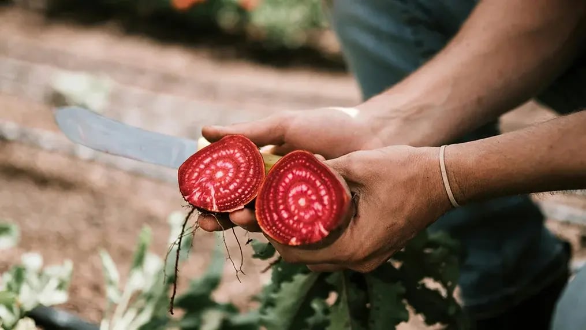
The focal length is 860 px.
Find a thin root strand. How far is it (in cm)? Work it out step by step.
Location: (177, 259)
Edge pixels: (170, 312), (192, 207)
Span in the image = √((192 − 170)² + (312 − 207)²) = 107 px
Physical span ≈ 8.2 cm
Distance = focal length × physical span ÷ span in the image = 860 × 8.2 ÷ 107 = 65.9 cm
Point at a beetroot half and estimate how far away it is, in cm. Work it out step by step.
Location: (303, 201)
Edge pixels: (263, 183), (347, 222)
Span in the image = √((347 − 263)² + (222 − 183)²) = 93 px
Physical span ≈ 6.2 cm
Distance = focal length × physical span ÷ span in the image = 860 × 6.2 ÷ 93 = 57.3 cm
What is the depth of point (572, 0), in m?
0.71
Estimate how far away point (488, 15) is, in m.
0.71
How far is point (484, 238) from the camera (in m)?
0.83
